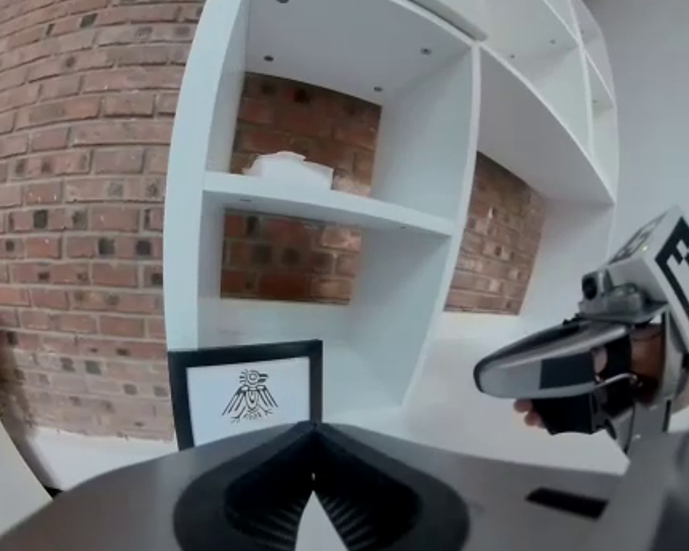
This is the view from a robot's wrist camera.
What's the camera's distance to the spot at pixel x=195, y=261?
0.175 meters.

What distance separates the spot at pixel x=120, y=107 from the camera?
0.312 meters.

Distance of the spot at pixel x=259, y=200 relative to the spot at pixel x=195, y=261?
0.086 meters.

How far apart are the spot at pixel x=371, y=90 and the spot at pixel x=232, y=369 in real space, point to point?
0.486 meters.

